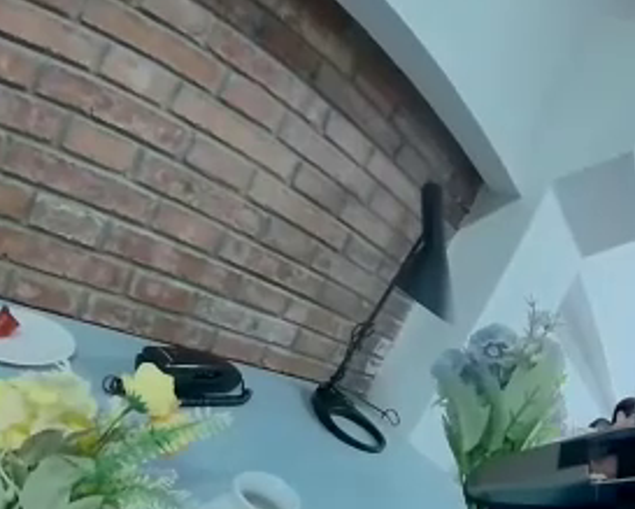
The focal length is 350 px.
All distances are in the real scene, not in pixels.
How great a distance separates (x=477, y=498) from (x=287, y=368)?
0.65m

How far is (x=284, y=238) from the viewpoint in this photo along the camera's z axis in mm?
700

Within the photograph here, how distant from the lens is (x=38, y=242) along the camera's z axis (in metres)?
0.48

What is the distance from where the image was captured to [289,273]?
72.0cm

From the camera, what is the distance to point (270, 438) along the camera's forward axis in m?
0.44

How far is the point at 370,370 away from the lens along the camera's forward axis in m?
0.91

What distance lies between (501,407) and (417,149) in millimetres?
723

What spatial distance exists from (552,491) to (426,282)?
1.622ft

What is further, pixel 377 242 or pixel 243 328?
pixel 377 242

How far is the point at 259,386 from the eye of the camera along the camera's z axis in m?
0.62

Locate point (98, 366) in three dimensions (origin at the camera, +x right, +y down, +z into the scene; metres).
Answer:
(-0.296, 0.129, 0.419)

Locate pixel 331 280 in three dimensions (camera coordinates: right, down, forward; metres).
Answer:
(0.030, 0.055, 0.779)

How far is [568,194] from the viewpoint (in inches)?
32.41

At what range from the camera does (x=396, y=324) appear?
91.9 cm

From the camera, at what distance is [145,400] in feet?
0.70

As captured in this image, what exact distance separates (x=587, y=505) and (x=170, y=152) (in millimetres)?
647

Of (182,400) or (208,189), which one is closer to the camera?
(182,400)

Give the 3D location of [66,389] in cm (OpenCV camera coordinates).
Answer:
(-14.5, 6.5, 16.8)

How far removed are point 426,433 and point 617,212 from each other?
83.0cm

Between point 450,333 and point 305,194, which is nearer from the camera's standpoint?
point 305,194

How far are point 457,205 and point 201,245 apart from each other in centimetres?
65.7

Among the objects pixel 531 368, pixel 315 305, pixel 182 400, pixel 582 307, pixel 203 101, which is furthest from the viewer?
pixel 582 307

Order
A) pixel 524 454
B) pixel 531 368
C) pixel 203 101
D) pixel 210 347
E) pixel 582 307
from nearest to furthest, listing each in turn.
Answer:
1. pixel 524 454
2. pixel 531 368
3. pixel 203 101
4. pixel 210 347
5. pixel 582 307
